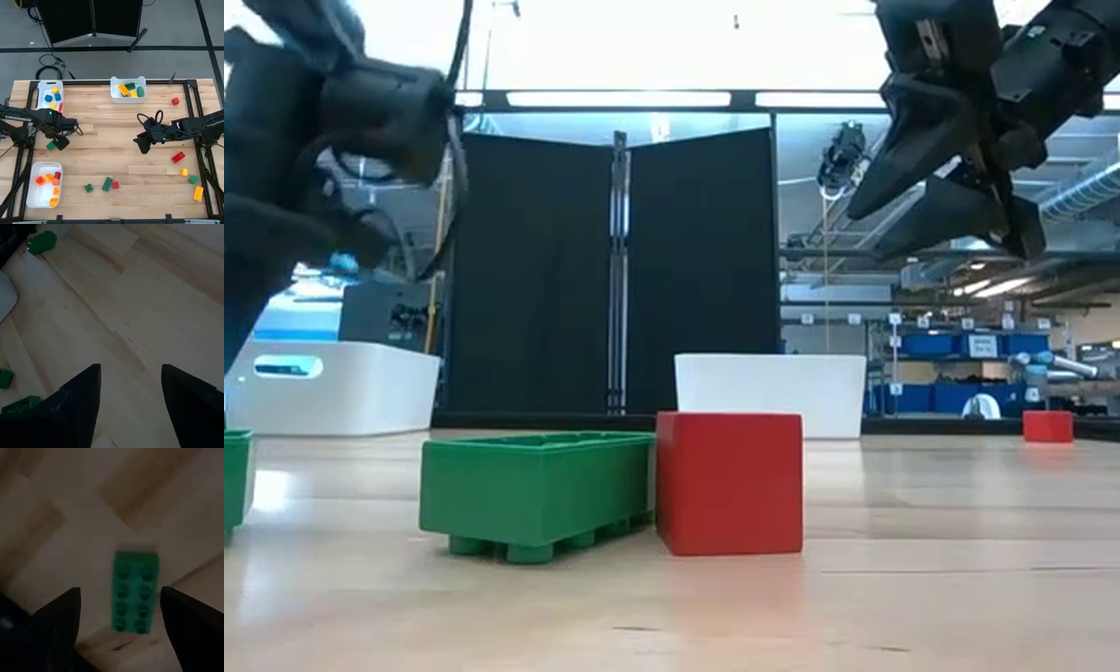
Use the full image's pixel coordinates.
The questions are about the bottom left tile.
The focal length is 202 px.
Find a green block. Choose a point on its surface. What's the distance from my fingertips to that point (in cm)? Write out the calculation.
Where the fingertips would meet: pixel (122, 596), depth ≈ 11.0 cm
Green block: pixel (135, 592), depth ≈ 14.9 cm
Forward = object depth - fingertip depth = 14.9 - 11.0 = 3.9 cm
Right of the fingertips ≈ 1.3 cm
Down from the fingertips ≈ 0.4 cm
Straight-line distance = √(forward² + right² + down²) = √(3.9² + 1.3² + 0.4²) = 4.1 cm
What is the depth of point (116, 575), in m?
0.146
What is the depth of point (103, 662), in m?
0.218
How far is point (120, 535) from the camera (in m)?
0.152
